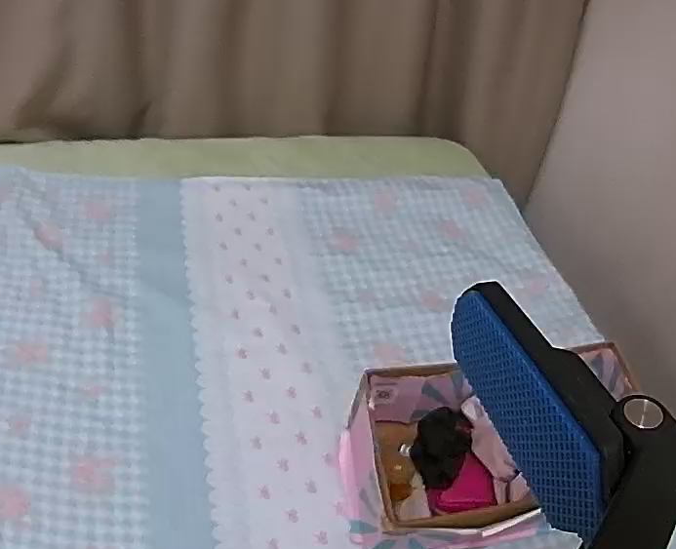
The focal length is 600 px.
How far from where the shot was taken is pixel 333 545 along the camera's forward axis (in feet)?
1.858

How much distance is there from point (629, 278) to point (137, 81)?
35.60 inches

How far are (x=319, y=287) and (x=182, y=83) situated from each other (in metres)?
0.435

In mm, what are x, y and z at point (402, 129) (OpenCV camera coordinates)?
(128, -274, 1141)

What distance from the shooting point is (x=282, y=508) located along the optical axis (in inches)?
23.10

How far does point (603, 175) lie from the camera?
0.962 m

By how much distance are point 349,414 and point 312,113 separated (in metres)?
0.608

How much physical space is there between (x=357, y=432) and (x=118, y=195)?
51.5 centimetres

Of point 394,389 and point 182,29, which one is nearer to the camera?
point 394,389

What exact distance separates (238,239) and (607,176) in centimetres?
62.4

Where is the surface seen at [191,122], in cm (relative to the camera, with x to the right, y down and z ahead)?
(-25.6, -26.6, 101.1)

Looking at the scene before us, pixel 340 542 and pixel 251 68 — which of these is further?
pixel 251 68

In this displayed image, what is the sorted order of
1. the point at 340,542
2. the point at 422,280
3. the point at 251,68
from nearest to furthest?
the point at 340,542
the point at 422,280
the point at 251,68

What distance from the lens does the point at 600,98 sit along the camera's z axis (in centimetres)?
93.9

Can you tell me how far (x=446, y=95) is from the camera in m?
1.110

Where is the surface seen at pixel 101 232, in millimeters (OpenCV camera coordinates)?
(-328, -52, 799)

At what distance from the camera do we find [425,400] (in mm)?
660

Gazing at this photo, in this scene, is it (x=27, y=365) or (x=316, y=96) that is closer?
(x=27, y=365)

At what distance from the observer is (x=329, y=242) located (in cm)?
87.4

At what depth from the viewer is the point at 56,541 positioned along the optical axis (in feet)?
1.639

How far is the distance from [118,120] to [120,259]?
13.20 inches

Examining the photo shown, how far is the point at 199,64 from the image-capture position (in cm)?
93.5

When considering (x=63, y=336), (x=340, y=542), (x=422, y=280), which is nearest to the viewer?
(x=340, y=542)
